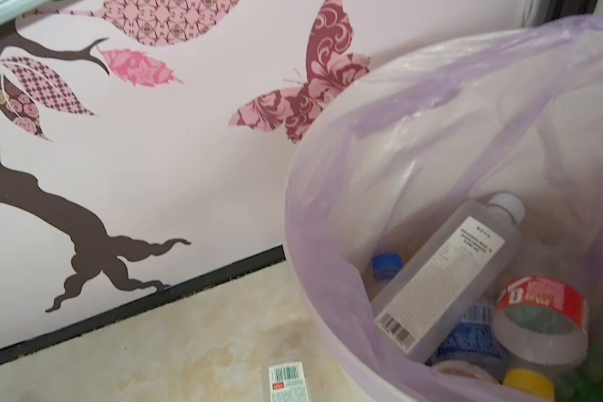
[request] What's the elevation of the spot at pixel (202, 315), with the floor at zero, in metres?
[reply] Around 0.000 meters.
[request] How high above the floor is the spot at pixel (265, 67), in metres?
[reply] Around 0.245 meters.
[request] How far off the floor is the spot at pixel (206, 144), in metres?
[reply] Around 0.183 meters.
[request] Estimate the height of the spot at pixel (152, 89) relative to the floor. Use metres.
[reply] Around 0.272 meters.
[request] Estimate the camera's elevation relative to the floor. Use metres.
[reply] Around 0.491 meters.
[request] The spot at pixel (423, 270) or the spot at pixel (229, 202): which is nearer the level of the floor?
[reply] The spot at pixel (229, 202).
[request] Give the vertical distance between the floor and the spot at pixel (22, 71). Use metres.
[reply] Around 0.339 meters.
